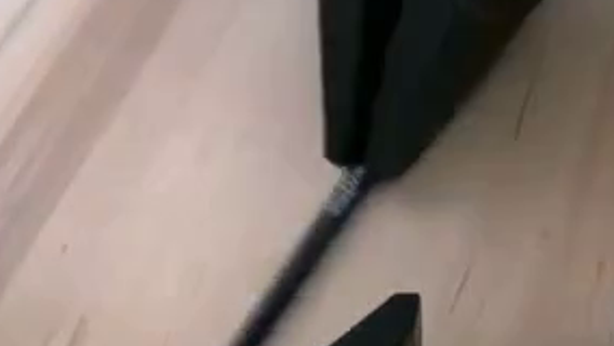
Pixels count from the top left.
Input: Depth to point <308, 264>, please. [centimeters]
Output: 13.7 centimeters
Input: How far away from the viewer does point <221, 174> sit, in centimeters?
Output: 15.7 centimeters
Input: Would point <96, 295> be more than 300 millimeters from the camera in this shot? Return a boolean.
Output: false
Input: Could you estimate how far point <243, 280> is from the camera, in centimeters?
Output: 14.0 centimeters
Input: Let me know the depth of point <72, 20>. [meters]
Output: 0.205 meters
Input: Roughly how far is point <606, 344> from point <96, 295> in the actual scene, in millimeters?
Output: 101 millimeters
